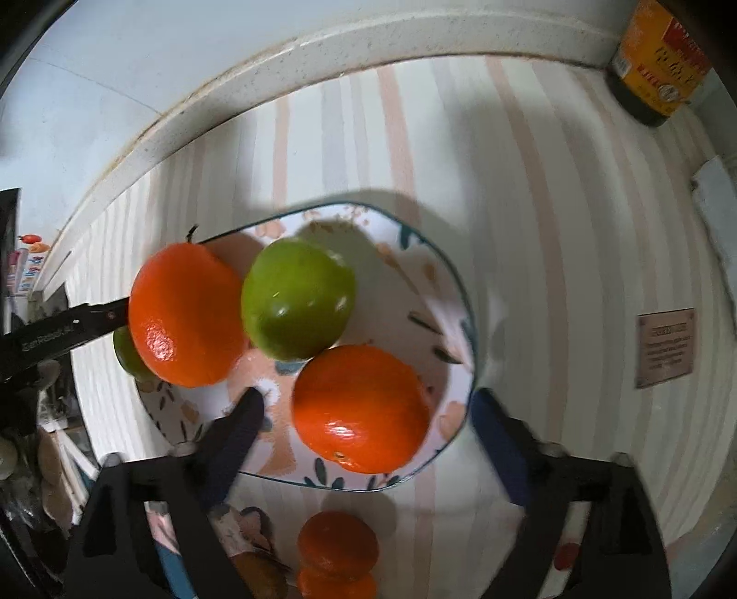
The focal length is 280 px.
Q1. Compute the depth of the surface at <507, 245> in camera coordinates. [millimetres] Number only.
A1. 140

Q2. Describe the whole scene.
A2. A patterned plate with a dark rim sits on a pale striped surface and holds large orange fruits and green fruit. More orange fruit lies near the bottom edge, and a bottle with an orange and yellow label stands in the top right corner. Two dark gripper fingers reach in from the bottom, and a dark bar comes in from the left.

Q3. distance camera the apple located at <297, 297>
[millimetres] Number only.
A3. 109

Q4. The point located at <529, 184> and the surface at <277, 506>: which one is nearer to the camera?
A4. point located at <529, 184>

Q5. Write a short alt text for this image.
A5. Orange and green fruit on a decorated plate, seen from above with a robot gripper in view.

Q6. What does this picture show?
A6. It shows a gripper above a plate of orange and green fruit on a striped surface.

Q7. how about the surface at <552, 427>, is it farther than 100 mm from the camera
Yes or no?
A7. yes

